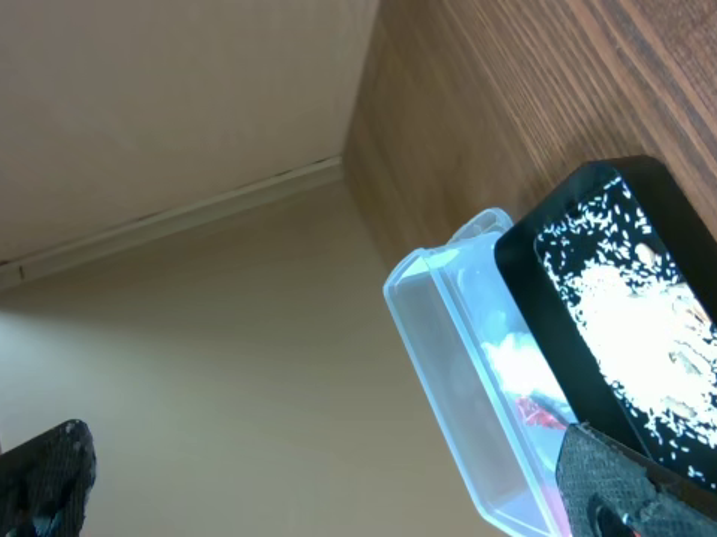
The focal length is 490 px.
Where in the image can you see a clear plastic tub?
(442, 360)

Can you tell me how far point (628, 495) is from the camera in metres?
0.076

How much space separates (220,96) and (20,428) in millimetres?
623

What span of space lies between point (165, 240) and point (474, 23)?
64.1cm

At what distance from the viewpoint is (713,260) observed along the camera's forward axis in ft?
1.095

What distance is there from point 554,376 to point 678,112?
0.258 m

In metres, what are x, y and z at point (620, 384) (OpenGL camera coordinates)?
(0.228, -0.101, -0.437)

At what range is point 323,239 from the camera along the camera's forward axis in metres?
0.923

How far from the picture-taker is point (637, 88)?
1.136 ft

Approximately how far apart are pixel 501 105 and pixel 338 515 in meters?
0.666

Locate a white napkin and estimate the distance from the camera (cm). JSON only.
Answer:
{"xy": [510, 351], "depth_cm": 54.8}

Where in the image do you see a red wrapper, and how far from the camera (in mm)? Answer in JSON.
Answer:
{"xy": [542, 410], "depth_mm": 526}

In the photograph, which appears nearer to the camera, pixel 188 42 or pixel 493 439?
pixel 188 42

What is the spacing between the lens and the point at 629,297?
0.395 meters

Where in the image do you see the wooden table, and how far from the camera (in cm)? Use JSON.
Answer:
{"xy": [631, 76], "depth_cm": 34.8}

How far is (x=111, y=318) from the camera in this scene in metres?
0.817

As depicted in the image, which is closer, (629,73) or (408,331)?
(629,73)

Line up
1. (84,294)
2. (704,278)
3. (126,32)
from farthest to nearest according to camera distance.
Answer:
(84,294), (126,32), (704,278)

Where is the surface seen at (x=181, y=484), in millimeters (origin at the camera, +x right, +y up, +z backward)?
(-287, -350, -764)

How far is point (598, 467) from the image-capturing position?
84 mm

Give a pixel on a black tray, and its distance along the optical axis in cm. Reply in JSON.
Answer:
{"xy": [542, 257], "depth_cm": 47.5}

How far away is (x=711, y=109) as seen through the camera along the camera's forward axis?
0.307m

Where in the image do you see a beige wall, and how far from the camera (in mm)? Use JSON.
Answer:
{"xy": [197, 360], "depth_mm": 823}
